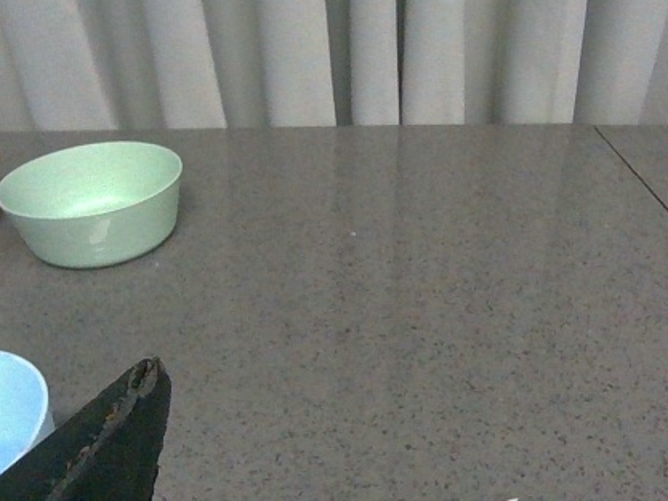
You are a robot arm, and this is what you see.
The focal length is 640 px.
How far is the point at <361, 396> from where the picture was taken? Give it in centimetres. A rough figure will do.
31cm
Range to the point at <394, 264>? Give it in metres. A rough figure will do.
0.41m
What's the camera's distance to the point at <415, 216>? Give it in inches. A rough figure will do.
19in
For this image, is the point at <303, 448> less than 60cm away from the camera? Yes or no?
Yes
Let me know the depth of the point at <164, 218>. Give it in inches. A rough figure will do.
17in
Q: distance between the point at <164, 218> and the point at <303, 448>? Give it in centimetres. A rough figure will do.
20cm
